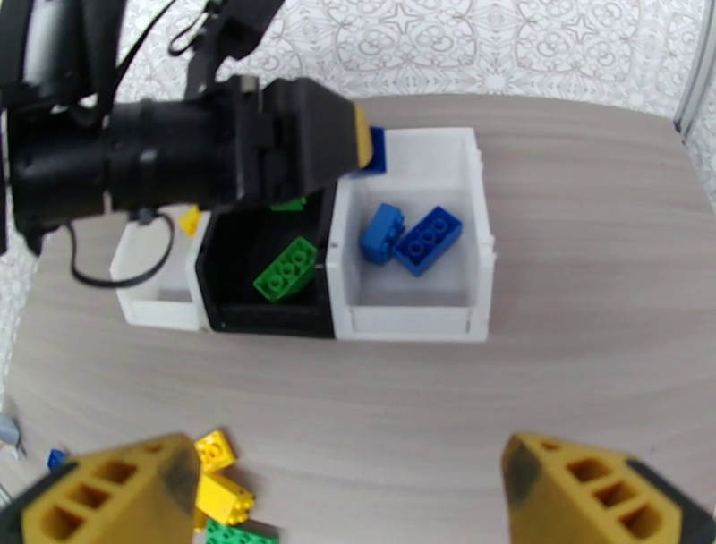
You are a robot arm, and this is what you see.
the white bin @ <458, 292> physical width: 120 mm.
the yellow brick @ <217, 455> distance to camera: 287 mm.
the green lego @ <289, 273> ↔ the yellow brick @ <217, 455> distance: 182 mm.
